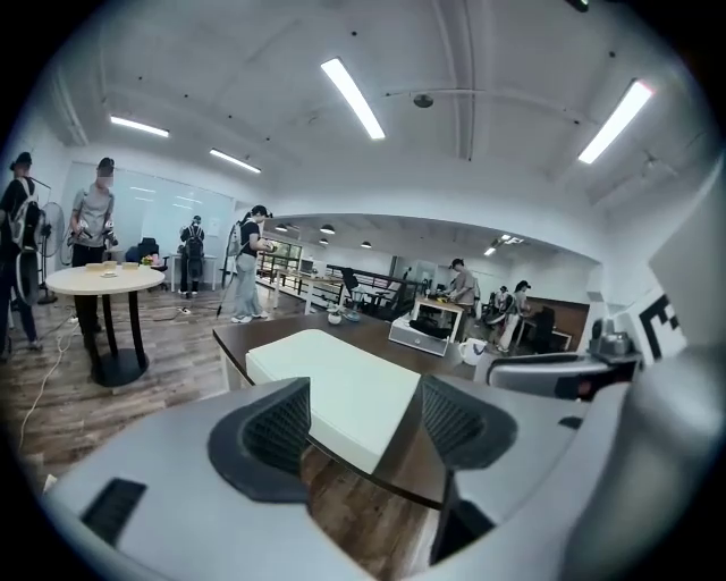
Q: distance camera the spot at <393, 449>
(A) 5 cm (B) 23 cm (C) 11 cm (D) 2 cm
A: B
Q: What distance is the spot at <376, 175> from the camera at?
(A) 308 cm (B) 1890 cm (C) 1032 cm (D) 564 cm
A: A
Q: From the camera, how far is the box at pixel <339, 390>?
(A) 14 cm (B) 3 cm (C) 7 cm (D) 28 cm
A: D
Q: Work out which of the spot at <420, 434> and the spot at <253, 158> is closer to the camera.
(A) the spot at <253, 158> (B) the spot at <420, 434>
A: B
